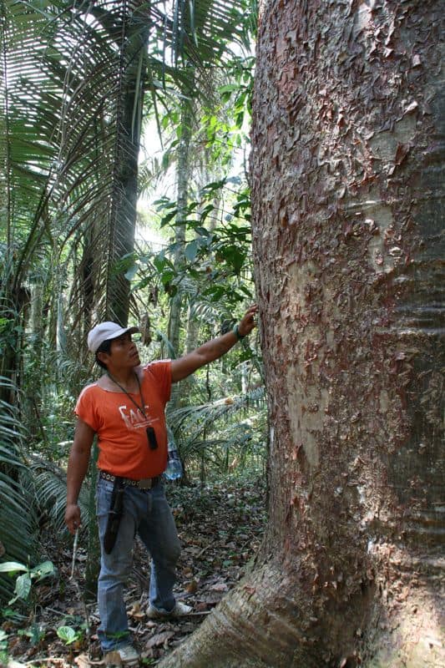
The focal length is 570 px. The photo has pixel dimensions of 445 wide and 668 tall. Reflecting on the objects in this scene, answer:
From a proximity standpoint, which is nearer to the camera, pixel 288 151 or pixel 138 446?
pixel 288 151

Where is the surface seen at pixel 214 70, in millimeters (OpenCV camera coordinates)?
(-81, -2540, 5477)

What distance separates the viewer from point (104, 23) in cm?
421

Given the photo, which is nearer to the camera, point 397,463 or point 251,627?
point 397,463

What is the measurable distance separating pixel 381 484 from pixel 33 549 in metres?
3.09

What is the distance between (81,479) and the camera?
11.1 ft

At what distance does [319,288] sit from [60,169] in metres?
2.99

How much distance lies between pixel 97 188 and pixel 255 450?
172 inches

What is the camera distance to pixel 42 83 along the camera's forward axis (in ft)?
15.8

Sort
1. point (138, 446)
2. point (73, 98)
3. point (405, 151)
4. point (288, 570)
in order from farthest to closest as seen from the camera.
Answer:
point (73, 98)
point (138, 446)
point (288, 570)
point (405, 151)

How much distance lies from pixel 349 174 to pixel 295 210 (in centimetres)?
23

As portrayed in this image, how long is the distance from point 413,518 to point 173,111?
6370 millimetres

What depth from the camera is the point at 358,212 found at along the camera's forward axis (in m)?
1.84

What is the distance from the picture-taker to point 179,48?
3.97 m

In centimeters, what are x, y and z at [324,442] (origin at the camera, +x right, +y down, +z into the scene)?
(35, 37, 194)

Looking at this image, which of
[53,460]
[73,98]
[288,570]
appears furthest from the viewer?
[53,460]

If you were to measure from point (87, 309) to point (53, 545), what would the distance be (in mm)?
2248

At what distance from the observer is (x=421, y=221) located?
69.3 inches

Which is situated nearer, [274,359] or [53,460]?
[274,359]

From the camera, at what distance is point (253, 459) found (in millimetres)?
10375

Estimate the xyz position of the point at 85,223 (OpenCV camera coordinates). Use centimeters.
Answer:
(-112, -90, 464)

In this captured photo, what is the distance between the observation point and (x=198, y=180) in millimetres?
16484

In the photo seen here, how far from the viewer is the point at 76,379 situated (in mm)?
4414
